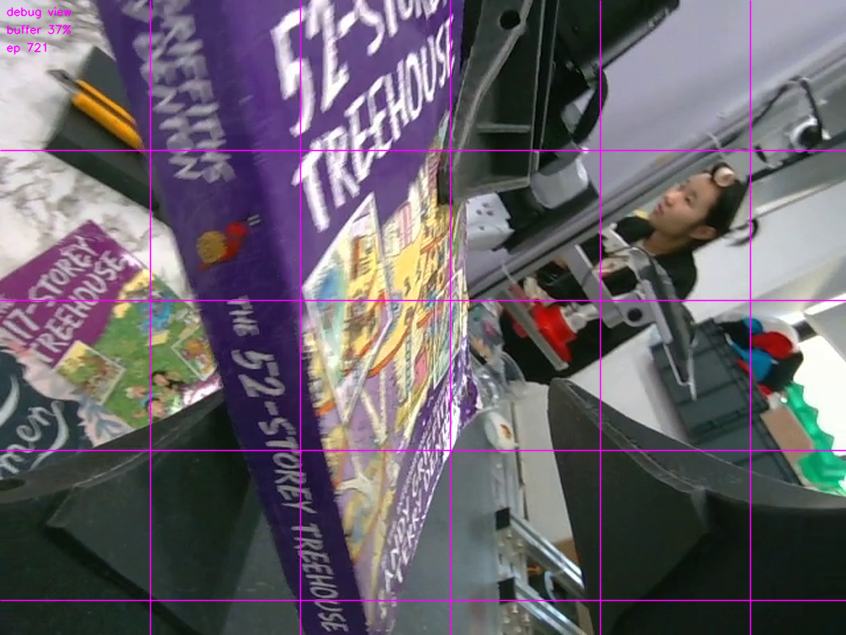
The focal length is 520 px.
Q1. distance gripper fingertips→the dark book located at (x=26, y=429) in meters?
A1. approximately 0.280 m

